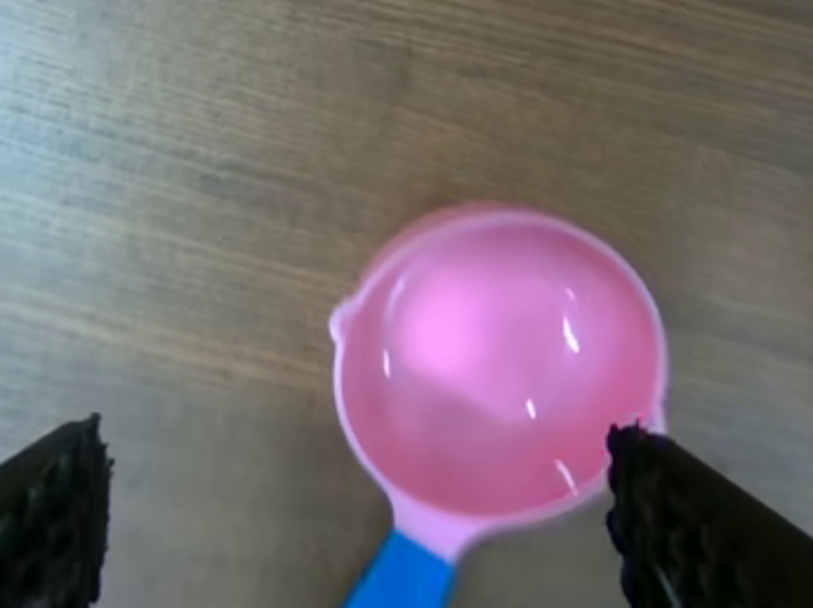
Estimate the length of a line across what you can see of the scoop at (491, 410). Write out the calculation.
Physical size: about 7.2 cm
Endpoints: (341, 417), (661, 403)
Apparent size = sqrt((661 - 341)^2 + (417 - 403)^2) = 320 px
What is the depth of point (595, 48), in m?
0.212
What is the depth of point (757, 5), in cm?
21.8
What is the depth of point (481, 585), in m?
0.206
